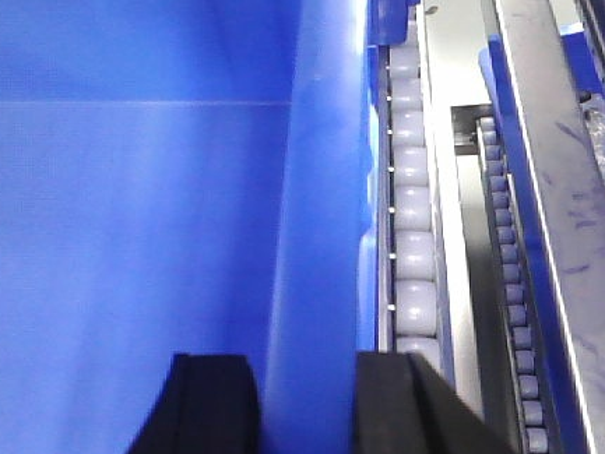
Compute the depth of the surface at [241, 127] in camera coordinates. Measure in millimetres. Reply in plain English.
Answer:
It's roughly 347 millimeters from the lens.
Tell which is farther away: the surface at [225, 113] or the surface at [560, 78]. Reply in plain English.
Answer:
The surface at [560, 78] is the farther one.
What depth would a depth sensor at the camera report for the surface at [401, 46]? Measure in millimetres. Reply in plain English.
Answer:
I'd estimate 485 millimeters.
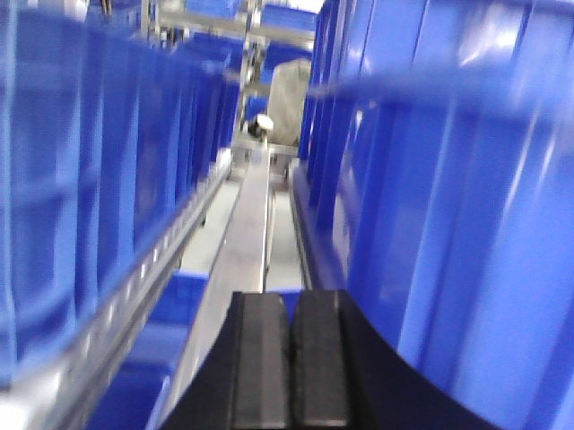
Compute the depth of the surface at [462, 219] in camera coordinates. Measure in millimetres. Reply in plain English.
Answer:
It's roughly 149 millimeters from the lens.
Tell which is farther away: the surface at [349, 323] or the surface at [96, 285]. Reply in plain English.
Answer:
The surface at [96, 285] is the farther one.
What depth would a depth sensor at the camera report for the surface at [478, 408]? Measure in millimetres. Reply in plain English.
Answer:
I'd estimate 154 millimeters.
